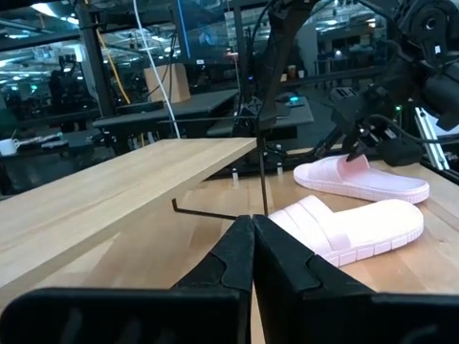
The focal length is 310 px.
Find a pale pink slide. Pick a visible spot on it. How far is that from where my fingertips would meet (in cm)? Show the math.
Where the fingertips would meet: pixel (252, 229), depth: about 11.0 cm
Pale pink slide: pixel (332, 176), depth: about 58.2 cm
Forward = object depth - fingertip depth = 58.2 - 11.0 = 47.2 cm
Right of the fingertips: about 19.4 cm
Down from the fingertips: about -1.6 cm
Straight-line distance = sqrt(forward^2 + right^2 + down^2) = sqrt(47.2^2 + 19.4^2 + (-1.6)^2) = 51.1 cm
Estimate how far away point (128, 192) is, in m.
0.322
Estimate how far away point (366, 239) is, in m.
0.386
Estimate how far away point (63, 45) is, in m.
3.239
